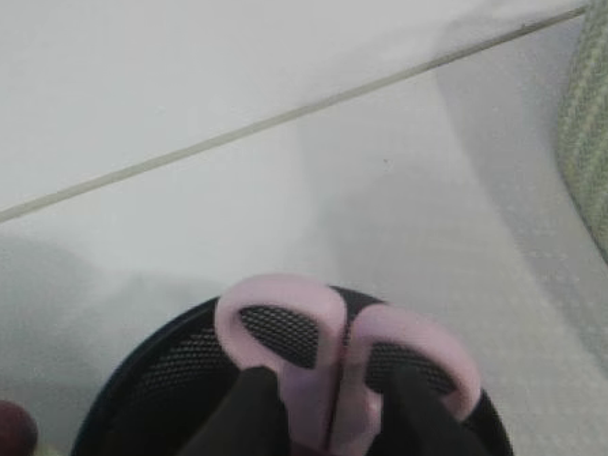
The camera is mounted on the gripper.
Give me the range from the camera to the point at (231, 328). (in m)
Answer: 0.130 metres
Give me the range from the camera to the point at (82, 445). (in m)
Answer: 0.122 metres
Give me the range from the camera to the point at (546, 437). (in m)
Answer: 0.225 metres
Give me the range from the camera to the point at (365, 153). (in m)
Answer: 0.279 metres
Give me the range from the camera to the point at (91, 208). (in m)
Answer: 0.260 metres
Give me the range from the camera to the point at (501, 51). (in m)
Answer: 0.308 metres
